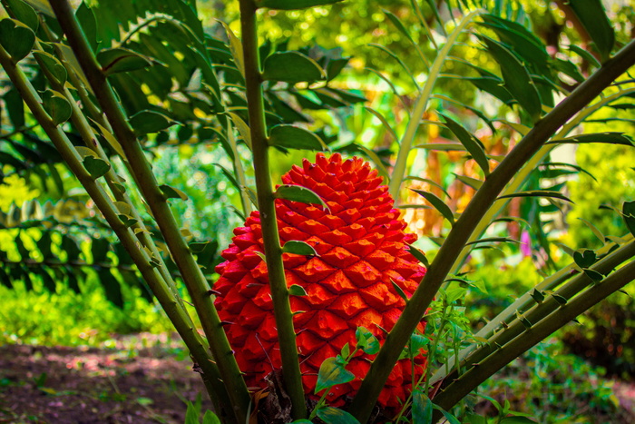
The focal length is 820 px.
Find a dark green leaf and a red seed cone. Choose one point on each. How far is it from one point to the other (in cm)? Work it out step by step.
Dark green leaf: pixel (515, 78), depth ~ 96.3 cm
Red seed cone: pixel (325, 279), depth ~ 110.7 cm
Gap across the image ~ 33.4 cm
Depth gap = 110.7 - 96.3 = 14.4 cm
Total distance = sqrt(gap across the image**2 + depth gap**2) = sqrt(33.4**2 + 14.4**2) = 36.4 cm
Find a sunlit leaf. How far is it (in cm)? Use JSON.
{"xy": [292, 68], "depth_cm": 91.4}
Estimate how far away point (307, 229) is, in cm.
113.2
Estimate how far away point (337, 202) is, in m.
1.155
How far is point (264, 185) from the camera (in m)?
0.939
